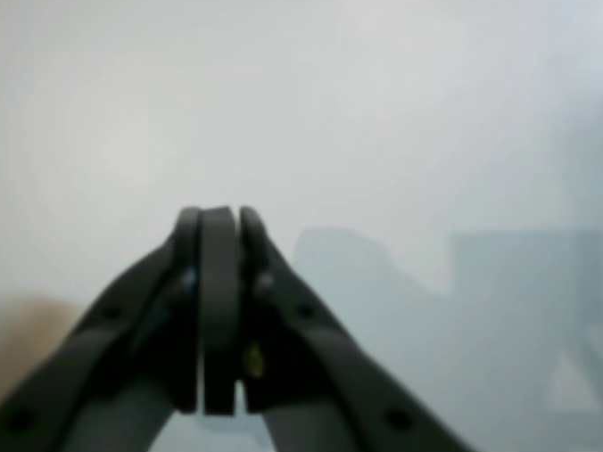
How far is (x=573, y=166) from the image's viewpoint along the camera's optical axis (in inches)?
7.83

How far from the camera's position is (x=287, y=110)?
0.183 m

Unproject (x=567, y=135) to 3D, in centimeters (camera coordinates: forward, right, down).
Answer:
(19.8, 9.4, -3.2)

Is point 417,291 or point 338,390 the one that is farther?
point 417,291

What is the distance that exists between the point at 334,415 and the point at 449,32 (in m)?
0.156

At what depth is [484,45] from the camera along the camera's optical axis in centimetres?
18.8

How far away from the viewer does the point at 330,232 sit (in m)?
0.188

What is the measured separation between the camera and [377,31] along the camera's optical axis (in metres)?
0.182

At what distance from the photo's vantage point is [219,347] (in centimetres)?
9.3

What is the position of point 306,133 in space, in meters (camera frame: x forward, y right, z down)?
(0.184, 0.001, -0.034)

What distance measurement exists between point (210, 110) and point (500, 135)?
0.346 feet

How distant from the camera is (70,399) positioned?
2.40 inches

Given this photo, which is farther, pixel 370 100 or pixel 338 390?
pixel 370 100

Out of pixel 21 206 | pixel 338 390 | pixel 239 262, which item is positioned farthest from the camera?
pixel 21 206

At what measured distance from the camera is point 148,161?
0.593 ft

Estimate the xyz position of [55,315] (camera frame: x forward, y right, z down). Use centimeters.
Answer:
(18.5, -10.2, 3.7)

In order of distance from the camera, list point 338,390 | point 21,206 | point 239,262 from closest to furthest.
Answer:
1. point 338,390
2. point 239,262
3. point 21,206

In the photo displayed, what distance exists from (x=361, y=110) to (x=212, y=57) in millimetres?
57

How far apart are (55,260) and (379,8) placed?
6.02 inches

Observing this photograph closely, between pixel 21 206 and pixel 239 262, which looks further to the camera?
pixel 21 206

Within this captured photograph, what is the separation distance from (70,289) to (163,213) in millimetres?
51

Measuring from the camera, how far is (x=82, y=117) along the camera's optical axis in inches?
7.01

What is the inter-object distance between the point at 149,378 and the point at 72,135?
128 millimetres
